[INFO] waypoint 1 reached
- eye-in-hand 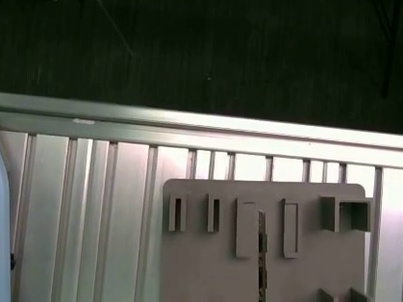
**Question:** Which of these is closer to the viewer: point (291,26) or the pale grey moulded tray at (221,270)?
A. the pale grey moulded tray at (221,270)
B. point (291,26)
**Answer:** A.

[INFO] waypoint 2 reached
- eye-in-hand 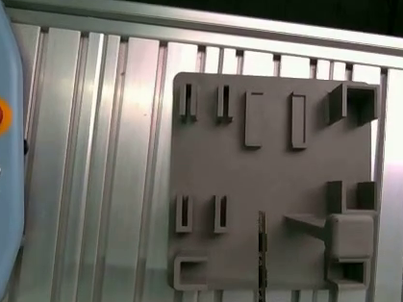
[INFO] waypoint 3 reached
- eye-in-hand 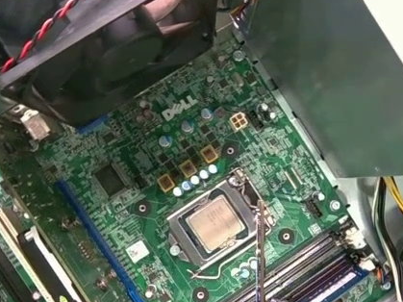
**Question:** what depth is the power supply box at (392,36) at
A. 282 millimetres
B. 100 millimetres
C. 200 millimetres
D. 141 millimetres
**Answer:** D.

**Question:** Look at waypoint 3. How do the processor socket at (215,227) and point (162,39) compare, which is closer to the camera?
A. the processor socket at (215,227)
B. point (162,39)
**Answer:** B.

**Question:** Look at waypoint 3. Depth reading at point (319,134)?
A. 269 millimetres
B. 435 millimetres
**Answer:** A.

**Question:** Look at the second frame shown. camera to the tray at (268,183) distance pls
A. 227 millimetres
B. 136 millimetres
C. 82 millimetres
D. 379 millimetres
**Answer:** D.

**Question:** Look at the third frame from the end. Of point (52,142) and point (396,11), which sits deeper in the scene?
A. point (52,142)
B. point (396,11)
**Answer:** B.

